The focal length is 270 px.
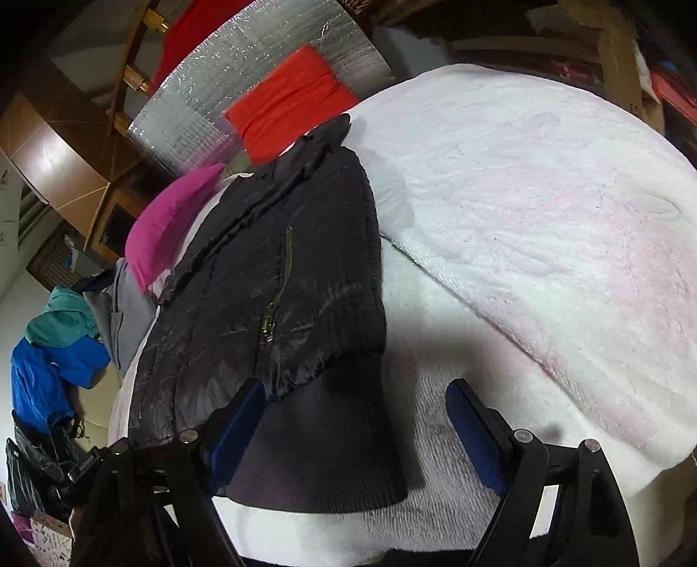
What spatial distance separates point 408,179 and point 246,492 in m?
0.269

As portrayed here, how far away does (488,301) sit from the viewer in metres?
0.119

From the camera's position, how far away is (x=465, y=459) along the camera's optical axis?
9.3cm

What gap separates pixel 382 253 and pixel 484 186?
0.288ft

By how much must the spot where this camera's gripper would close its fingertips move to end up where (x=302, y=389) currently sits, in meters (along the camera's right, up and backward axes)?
(-0.029, -0.010, -0.013)

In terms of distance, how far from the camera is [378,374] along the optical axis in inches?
5.22

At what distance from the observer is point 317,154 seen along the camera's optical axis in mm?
297

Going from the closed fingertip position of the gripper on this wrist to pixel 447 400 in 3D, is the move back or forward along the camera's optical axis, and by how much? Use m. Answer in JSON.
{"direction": "back", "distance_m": 0.028}

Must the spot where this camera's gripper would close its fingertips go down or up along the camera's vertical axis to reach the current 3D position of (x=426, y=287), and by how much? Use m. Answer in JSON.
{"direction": "up", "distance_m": 0.047}

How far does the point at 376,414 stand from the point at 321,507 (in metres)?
0.059

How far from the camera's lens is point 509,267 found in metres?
0.119

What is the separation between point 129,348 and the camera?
1.961ft

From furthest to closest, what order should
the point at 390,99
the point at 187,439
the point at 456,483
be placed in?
the point at 390,99, the point at 456,483, the point at 187,439

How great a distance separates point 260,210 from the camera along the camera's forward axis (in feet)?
1.108

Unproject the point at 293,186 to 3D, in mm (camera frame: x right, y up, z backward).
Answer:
(-74, 152, -311)

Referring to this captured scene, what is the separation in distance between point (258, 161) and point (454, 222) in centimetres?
78.2

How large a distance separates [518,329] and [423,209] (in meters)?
0.109

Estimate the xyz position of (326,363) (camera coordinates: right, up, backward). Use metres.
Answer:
(-0.013, -0.029, -0.135)

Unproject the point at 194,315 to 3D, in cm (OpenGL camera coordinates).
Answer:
(-19.8, -1.2, -29.5)

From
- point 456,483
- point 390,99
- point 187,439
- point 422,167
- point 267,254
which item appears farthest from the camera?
point 390,99

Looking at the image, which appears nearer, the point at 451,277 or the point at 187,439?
the point at 187,439

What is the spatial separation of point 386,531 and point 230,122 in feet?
3.716

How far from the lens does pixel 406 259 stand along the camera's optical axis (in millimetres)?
167

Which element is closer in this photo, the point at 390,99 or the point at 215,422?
the point at 215,422

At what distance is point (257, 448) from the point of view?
5.68 inches

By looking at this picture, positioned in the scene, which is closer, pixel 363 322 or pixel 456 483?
pixel 456 483

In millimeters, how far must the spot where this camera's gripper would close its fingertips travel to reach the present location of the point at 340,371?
9
